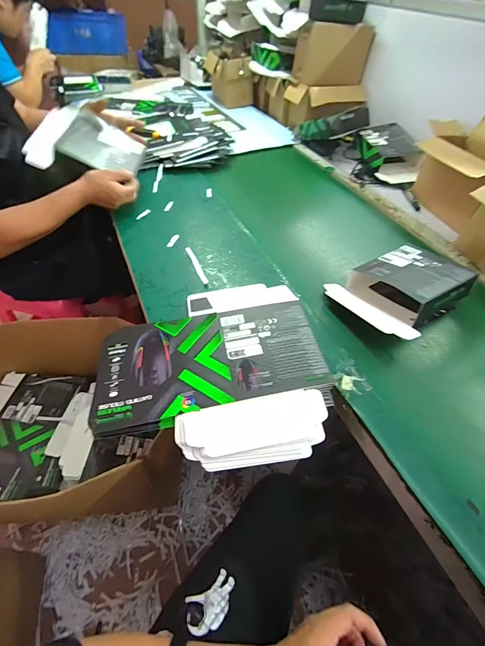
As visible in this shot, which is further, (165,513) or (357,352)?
(165,513)

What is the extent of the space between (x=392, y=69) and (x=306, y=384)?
1224mm

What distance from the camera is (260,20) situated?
123.9 cm

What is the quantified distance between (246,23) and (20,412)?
1.851 metres

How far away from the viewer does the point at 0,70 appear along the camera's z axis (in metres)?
1.182

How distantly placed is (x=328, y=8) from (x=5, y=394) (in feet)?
5.383

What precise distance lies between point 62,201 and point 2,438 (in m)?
0.730

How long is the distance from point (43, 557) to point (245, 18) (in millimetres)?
2220

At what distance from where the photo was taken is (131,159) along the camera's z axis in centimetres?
84.2

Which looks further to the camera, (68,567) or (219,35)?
(219,35)

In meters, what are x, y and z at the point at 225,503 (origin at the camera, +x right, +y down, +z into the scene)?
(-0.057, 0.625, 1.073)

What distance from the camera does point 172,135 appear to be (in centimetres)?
104.7

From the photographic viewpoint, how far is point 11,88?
3.892 feet

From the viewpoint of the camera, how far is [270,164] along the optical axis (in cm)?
108.5

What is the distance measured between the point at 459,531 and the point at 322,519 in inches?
29.77

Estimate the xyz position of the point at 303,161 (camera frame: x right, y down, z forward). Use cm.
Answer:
(21.9, -58.1, 111.6)

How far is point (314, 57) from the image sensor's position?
3.614 ft

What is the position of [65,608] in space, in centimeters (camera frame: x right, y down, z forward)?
(-49.9, 80.5, 87.4)

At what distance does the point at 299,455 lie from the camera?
1.478 feet

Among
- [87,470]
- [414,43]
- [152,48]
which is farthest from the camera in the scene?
[152,48]

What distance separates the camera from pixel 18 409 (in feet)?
3.270

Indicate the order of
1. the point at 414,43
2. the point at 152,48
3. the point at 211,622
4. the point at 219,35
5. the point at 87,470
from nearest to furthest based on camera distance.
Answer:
the point at 211,622, the point at 87,470, the point at 414,43, the point at 219,35, the point at 152,48

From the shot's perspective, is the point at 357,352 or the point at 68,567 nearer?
the point at 357,352
